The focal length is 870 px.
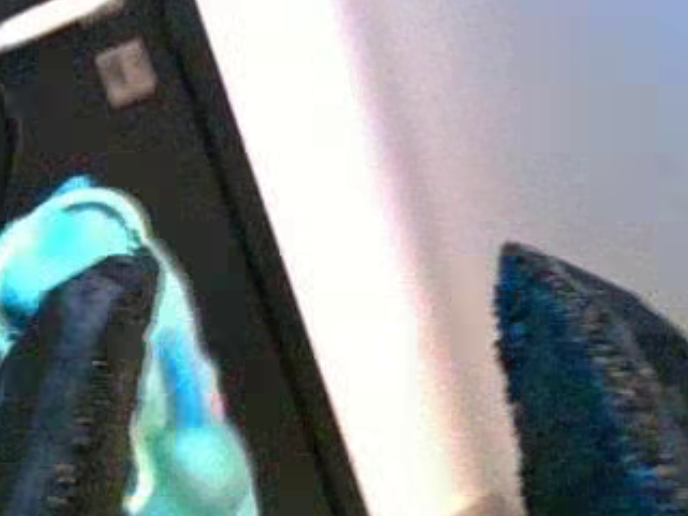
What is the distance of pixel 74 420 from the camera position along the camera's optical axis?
79 mm

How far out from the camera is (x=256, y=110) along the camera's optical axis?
0.909 metres

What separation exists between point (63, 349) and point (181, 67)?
0.795 metres

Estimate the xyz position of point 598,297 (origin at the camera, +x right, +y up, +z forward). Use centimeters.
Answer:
(2.8, -0.4, 10.0)

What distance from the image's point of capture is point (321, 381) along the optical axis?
103.1 centimetres

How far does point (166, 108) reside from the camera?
2.791 ft

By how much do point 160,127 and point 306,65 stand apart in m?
0.174

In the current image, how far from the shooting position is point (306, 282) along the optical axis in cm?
99.1

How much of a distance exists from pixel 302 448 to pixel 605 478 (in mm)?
999

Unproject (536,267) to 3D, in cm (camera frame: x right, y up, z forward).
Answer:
(2.3, -0.1, 11.1)

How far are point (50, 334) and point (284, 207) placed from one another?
0.868 m

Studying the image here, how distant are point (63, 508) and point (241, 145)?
840 mm

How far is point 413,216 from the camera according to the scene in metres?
1.012

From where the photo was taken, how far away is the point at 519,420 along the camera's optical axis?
0.111m

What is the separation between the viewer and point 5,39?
751 millimetres

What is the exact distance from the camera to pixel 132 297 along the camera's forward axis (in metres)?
0.099

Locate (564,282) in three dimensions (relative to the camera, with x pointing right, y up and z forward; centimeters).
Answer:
(2.5, -0.3, 10.5)
